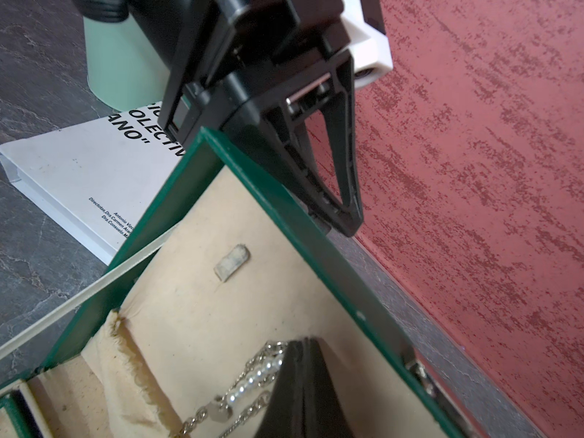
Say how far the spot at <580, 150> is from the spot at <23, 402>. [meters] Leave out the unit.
0.504

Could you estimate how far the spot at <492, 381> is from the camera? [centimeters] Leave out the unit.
44.0

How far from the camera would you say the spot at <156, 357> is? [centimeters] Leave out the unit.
13.1

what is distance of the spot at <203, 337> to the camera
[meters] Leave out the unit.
0.118

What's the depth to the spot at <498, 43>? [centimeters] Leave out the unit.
25.8

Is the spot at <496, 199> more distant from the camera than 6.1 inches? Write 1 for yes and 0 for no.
1

